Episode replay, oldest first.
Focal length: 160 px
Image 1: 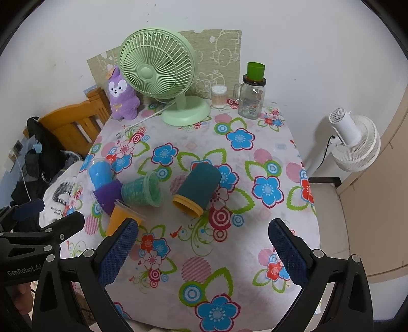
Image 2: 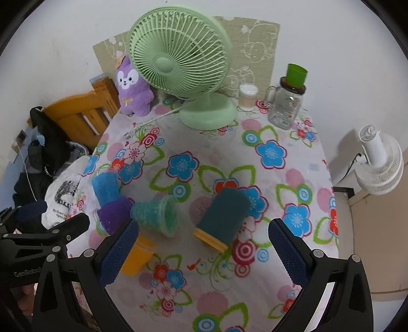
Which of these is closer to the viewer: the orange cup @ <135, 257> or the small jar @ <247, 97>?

orange cup

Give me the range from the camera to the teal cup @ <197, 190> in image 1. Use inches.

12.0

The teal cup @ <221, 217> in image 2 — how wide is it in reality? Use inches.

2.6

